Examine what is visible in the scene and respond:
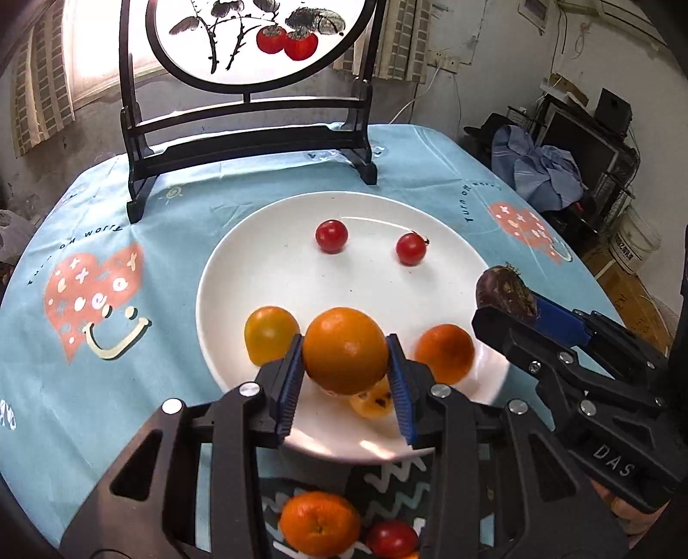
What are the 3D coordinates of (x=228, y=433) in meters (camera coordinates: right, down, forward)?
(-0.030, 0.042, 0.055)

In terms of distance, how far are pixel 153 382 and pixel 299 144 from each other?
354mm

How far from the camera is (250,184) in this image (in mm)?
327

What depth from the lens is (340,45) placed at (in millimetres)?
243

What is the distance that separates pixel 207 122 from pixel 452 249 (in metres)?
0.940

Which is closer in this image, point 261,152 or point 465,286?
point 465,286

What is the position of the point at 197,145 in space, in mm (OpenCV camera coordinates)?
(-208, -179, 301)

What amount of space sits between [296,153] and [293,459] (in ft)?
1.400

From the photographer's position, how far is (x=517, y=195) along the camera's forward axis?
43.1 centimetres

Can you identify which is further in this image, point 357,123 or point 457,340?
point 357,123

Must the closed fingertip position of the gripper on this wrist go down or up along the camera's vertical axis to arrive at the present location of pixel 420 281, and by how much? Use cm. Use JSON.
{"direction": "up", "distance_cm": 2.7}

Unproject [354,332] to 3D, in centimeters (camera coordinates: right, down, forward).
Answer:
(0.4, 2.3, 10.2)

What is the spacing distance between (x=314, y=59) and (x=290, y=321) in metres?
0.317

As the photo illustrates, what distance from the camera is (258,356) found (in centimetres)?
15.6

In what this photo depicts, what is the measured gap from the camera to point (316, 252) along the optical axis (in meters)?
0.254

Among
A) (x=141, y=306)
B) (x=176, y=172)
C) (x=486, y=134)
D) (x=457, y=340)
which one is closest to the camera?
(x=457, y=340)

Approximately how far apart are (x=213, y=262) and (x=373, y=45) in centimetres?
35.0

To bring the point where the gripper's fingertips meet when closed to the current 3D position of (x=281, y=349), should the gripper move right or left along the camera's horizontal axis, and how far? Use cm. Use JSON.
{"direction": "left", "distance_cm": 4.0}

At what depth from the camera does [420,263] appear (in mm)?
262

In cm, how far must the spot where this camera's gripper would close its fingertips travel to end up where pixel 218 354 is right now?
8.3

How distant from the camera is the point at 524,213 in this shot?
37.3cm

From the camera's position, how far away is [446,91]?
91.9 centimetres

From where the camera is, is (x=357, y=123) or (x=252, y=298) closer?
(x=252, y=298)

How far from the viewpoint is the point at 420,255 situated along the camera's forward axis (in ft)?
0.804

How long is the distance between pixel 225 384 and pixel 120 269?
195 millimetres

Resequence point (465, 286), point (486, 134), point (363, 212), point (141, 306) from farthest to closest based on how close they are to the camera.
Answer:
point (486, 134)
point (363, 212)
point (465, 286)
point (141, 306)

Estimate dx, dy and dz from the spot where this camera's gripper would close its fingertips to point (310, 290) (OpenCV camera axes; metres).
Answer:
(-0.029, -0.019, 0.094)
